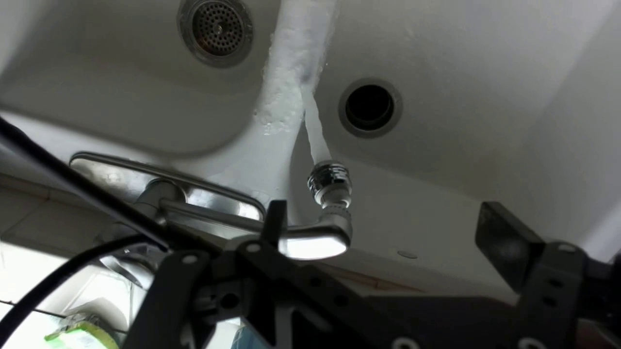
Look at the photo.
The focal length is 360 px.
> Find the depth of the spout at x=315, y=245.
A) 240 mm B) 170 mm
A
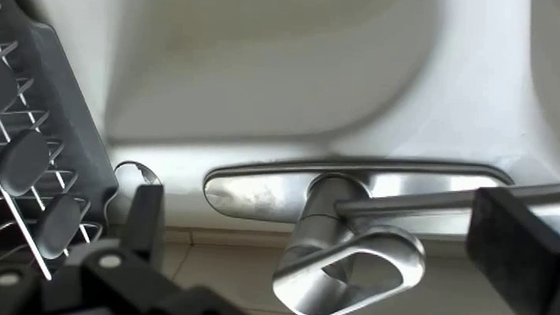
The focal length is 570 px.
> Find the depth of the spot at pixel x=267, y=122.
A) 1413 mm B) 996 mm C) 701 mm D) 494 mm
D
